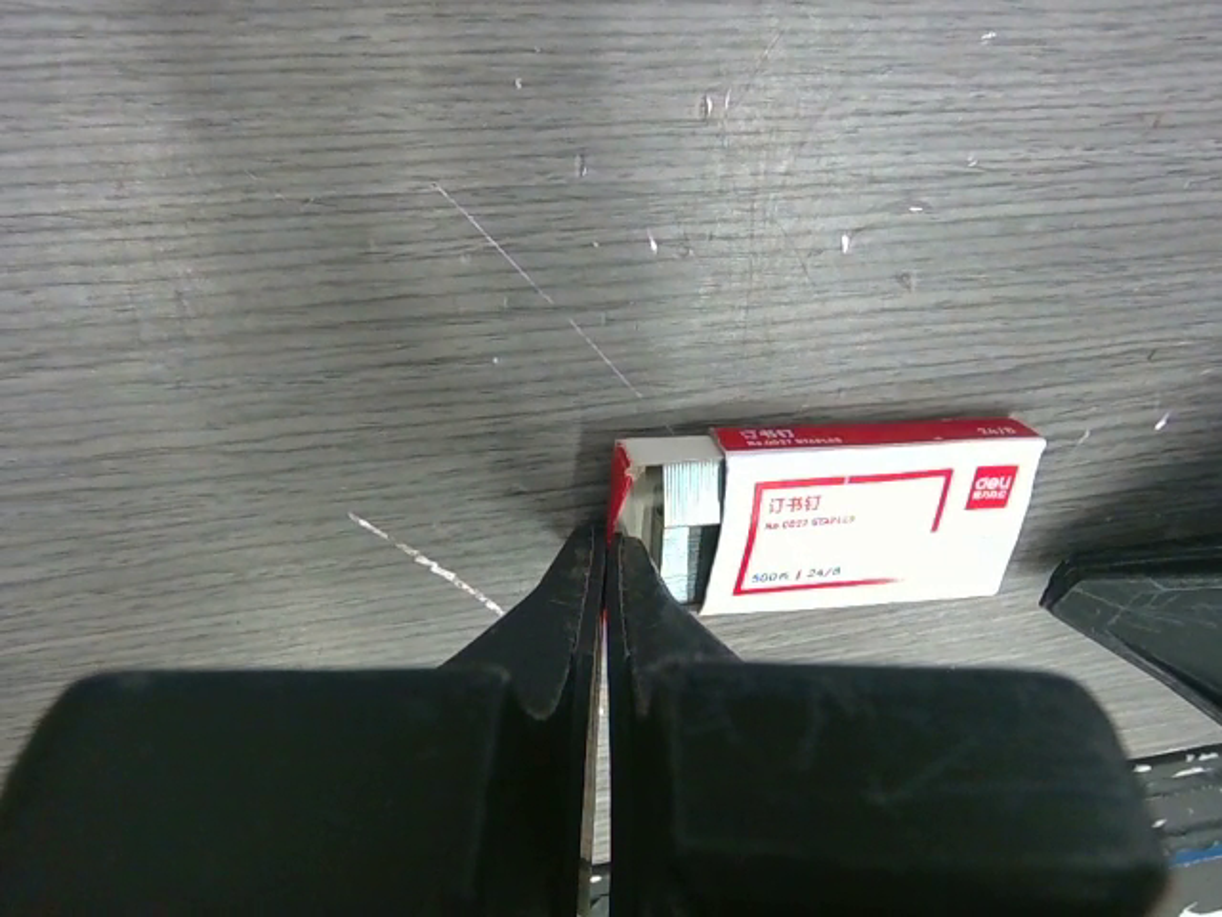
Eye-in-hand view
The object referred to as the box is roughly 87 mm long.
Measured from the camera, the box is 148 mm away.
